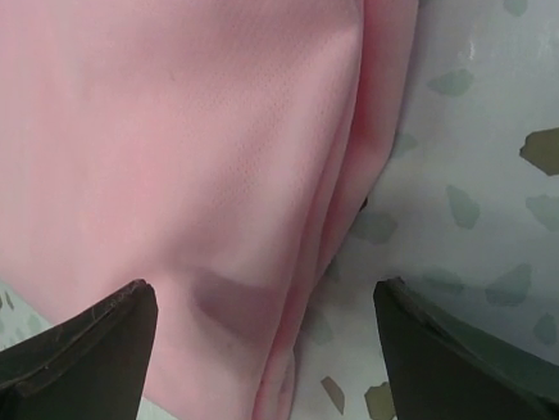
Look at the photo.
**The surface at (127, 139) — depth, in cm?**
16.8 cm

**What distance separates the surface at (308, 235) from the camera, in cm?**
13.7 cm

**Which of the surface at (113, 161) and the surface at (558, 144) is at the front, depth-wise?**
The surface at (558, 144)

